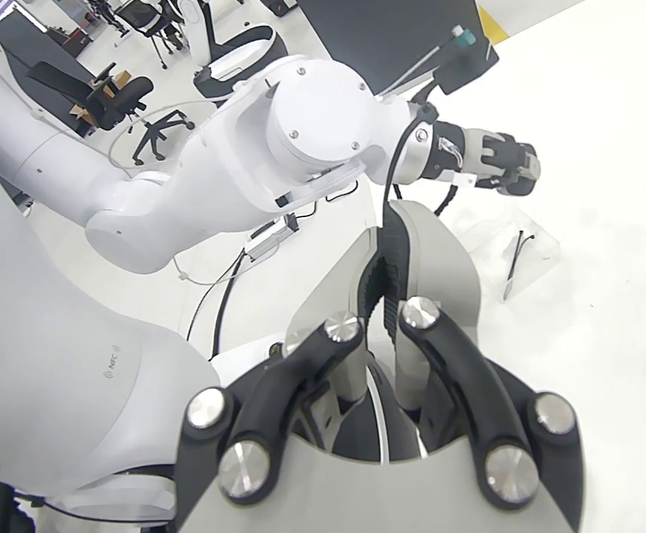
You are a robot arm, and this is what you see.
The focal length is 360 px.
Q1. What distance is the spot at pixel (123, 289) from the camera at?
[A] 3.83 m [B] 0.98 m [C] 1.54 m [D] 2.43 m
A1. [D]

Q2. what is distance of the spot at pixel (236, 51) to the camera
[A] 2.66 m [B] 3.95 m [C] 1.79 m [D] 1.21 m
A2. [A]

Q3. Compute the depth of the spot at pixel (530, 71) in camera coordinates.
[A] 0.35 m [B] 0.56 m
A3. [B]

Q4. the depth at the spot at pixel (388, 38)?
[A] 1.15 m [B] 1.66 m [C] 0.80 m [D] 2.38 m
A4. [B]

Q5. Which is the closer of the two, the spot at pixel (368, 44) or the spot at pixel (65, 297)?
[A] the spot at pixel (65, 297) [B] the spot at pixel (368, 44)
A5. [A]

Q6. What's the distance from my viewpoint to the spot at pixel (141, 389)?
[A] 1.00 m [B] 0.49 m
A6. [B]

